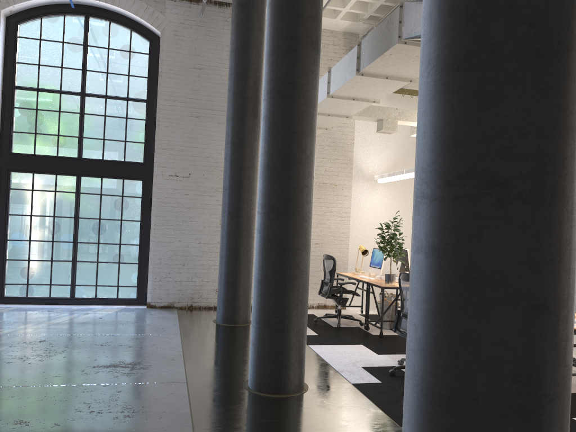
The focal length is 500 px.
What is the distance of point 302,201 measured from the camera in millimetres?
4516

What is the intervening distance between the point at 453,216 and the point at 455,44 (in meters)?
0.54

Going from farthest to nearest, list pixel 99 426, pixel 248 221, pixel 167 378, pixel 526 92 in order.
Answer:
pixel 248 221
pixel 167 378
pixel 99 426
pixel 526 92

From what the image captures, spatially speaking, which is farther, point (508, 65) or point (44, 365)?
point (44, 365)

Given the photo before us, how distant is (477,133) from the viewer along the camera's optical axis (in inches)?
59.4

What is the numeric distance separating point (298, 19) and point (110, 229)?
5.63 m

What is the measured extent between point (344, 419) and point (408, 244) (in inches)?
242

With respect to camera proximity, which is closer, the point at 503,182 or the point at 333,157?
the point at 503,182

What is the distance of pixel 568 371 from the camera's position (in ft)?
5.06

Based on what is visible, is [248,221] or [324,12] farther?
[324,12]

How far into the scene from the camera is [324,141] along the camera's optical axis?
9273mm

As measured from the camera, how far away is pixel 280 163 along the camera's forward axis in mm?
4475

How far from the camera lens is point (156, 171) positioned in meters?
8.56

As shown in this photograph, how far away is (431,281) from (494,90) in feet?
2.01

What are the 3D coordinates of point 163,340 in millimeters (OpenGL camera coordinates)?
(-1564, -1474, -6288)

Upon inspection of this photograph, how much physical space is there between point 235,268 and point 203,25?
14.4 feet

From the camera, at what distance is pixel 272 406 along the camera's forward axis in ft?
13.7

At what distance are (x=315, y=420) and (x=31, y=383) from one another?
2.56m

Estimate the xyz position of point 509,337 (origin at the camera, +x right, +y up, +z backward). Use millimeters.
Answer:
(650, -334, -1466)

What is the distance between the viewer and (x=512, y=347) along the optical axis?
1465mm

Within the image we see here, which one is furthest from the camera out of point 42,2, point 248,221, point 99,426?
point 42,2

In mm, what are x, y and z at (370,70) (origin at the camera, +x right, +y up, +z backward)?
(775, 1430, -4658)

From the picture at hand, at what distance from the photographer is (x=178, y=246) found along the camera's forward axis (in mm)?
8651
